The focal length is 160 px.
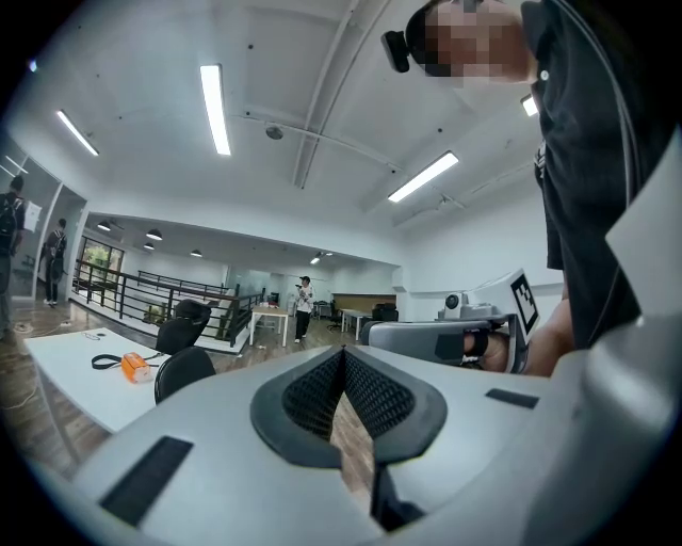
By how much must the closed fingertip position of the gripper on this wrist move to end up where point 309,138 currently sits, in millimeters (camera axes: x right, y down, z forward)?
(-472, -1983, 1872)

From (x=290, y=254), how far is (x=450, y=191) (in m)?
5.526

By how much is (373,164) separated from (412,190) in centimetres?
85.1

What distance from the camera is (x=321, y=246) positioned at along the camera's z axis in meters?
3.185

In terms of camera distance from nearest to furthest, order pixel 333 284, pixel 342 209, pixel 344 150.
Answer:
pixel 344 150 < pixel 342 209 < pixel 333 284

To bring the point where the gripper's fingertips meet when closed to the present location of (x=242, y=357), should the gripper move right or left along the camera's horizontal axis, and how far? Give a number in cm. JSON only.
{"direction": "left", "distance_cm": 166.2}

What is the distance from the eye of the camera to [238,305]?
2.538m

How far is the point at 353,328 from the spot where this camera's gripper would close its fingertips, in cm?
633.9

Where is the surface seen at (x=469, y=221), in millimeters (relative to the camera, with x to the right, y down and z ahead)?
(2381, -848, 2426)

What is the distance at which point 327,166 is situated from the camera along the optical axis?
2601mm

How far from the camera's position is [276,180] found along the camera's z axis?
9.884 feet

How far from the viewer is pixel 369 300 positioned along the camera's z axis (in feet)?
17.603

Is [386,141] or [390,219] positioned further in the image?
[390,219]

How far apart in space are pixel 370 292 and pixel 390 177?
3602 millimetres

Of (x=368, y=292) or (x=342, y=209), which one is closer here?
(x=342, y=209)

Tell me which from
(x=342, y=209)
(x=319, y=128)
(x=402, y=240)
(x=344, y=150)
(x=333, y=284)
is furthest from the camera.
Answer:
(x=333, y=284)

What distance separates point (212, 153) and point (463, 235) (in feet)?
16.604

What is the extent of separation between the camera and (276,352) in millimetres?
2797

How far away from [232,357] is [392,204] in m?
4.293

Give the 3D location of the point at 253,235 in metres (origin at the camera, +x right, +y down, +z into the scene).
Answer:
(-1.622, -0.593, 2.714)

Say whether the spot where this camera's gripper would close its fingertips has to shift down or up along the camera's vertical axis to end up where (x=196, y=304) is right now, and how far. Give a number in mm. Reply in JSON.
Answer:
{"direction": "down", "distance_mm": 178}

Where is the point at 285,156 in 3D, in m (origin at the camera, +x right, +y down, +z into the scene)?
(-1.005, -2.007, 2.462)

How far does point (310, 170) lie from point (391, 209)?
201.6 centimetres

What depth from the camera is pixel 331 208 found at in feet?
11.221

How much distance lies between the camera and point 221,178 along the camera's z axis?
101.22 inches

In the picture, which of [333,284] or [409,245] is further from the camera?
[333,284]

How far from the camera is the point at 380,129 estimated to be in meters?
1.783
